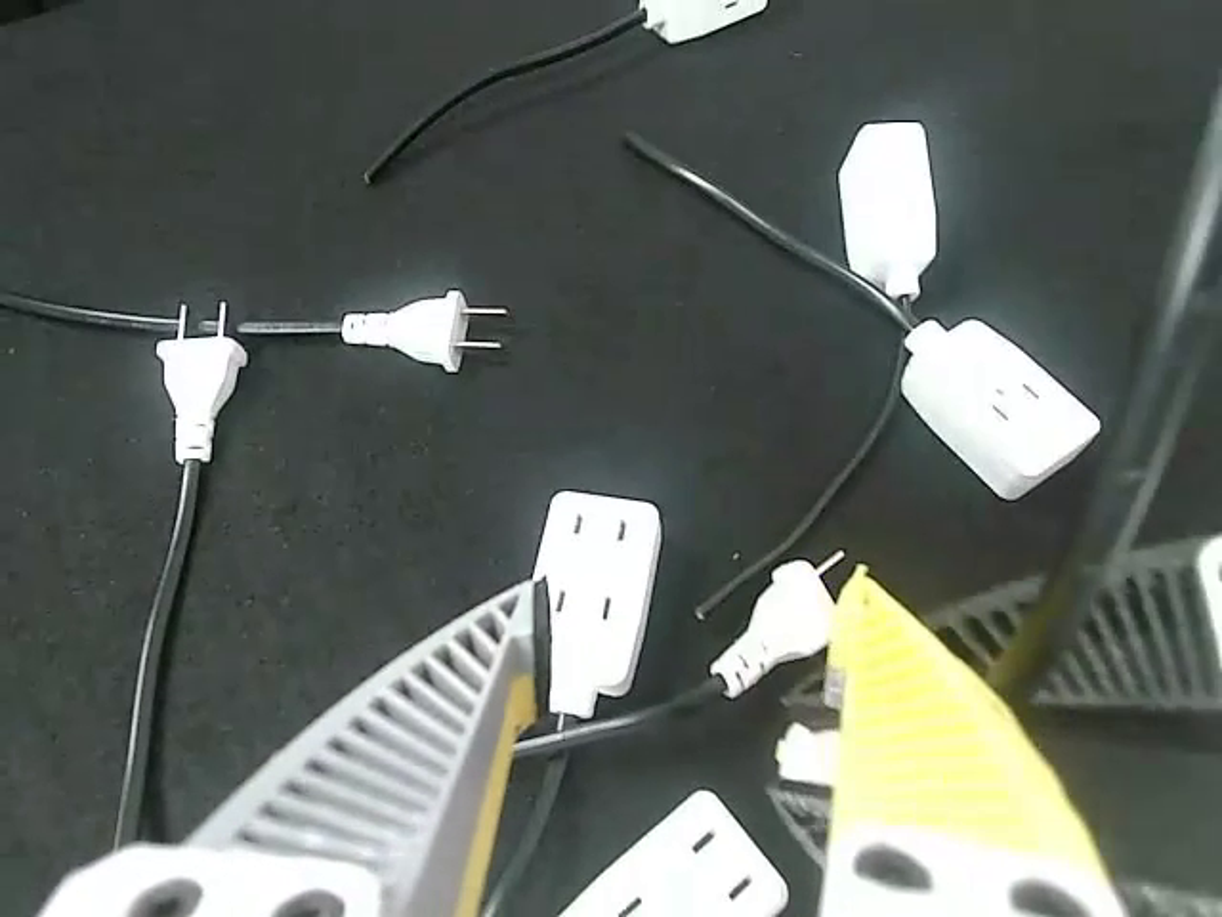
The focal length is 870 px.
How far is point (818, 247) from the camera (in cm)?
29.7
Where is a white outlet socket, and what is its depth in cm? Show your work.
Location: (598, 591)
Opposite edges: (571, 715), (607, 497)
Span in the image = √((607 − 571)² + (715 − 497)²) = 221 px
Physical span ≈ 5.6 cm
Distance = focal length × physical span ÷ span in the image = 870 × 5.6 ÷ 221 = 22.0 cm
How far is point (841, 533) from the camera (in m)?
0.249
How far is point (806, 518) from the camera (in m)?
0.250
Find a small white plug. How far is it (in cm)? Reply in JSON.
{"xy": [772, 631], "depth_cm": 22.1}
